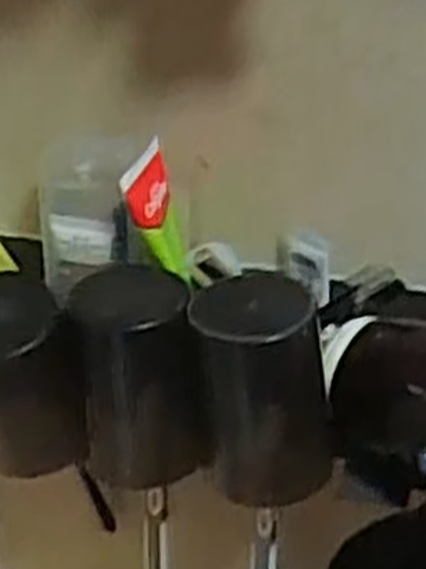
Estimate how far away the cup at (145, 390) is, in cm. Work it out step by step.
Endpoints: (123, 263), (155, 487)
True size ≈ 11.8 cm
Size in the image = √((155 − 123)² + (487 − 263)²) = 226 px
Focal length ≈ 1070 px
Distance = focal length × true size ÷ size in the image = 1070 × 11.8 ÷ 226 = 55.9 cm
